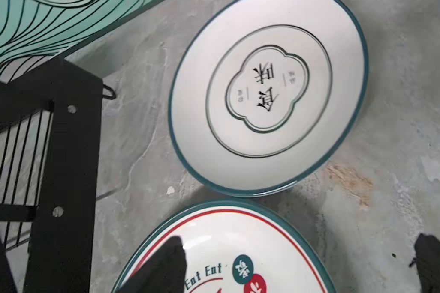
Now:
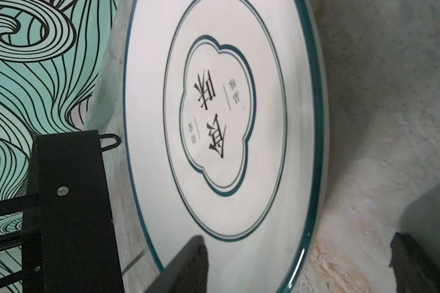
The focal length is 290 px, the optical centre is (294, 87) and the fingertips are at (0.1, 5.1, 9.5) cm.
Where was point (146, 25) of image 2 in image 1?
[224, 24]
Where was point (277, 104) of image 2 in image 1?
[322, 90]
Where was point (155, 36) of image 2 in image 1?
[226, 33]
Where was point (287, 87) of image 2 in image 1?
[334, 83]
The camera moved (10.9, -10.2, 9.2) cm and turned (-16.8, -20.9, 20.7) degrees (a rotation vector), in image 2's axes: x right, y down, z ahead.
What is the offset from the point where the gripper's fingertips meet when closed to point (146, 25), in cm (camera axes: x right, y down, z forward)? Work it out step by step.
In image 1: (224, 24)
Lens distortion: small
With the camera's turn undone = (224, 24) rotated by (16.8, 20.9, -20.7) degrees = (293, -56)
Parallax in x = 293 - 146 = 147 px
Pixels from centre = 293 - 294 = -1 px
Depth = (focal length * move right - pixels from centre * move ahead) / parallax = (290 * 10.9 - (-1) * 9.2) / 147 = (3161 - (-9.2)) / 147 = 3170.2 / 147 = 21.6 cm
Right of the camera ~ -11.1 cm
Down from the camera ~ -4.4 cm
Offset = (right, down, depth) - fingertips = (-11.1, -4.4, 21.6) - (0.1, 5.1, 9.5) = (-11.2, -9.5, 12.1) cm
If I closed now, would that point be between the fingertips? no
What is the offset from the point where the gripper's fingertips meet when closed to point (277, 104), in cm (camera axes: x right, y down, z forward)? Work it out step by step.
In image 1: (322, 90)
Lens distortion: small
With the camera's turn undone = (322, 90) rotated by (16.8, 20.9, -20.7) degrees = (423, -34)
Parallax in x = 423 - 277 = 146 px
Pixels from centre = 423 - 294 = 129 px
Depth = (focal length * move right - pixels from centre * move ahead) / parallax = (290 * 10.9 - 129 * 9.2) / 146 = (3161 - 1186.8) / 146 = 1974.2 / 146 = 13.5 cm
Right of the camera = (x - centre x) * depth / focal length = (277 - 294) * 13.5 / 290 = -0.8 cm
Down from the camera = (y - centre y) * depth / focal length = (104 - 87) * 13.5 / 290 = 0.8 cm
Offset = (right, down, depth) - fingertips = (-0.8, 0.8, 13.5) - (0.1, 5.1, 9.5) = (-0.9, -4.3, 4.0) cm
If I closed now, would that point be between the fingertips? no
